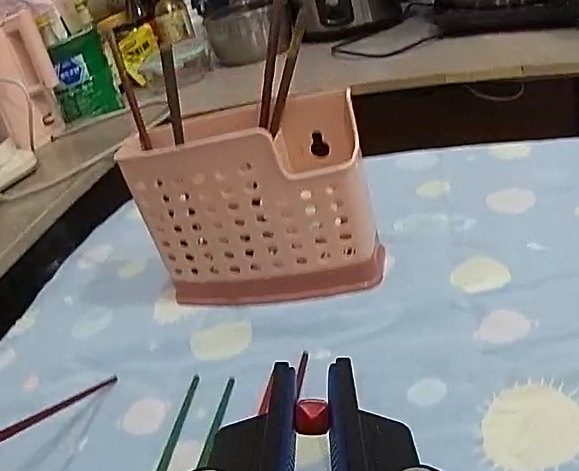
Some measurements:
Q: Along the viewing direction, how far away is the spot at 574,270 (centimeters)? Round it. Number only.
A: 36
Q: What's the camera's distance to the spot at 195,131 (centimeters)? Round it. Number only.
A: 44
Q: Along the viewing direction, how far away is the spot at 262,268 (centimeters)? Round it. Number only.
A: 42
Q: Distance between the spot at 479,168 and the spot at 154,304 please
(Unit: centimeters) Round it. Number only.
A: 35
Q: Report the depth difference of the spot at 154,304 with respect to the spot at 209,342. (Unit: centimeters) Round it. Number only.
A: 7
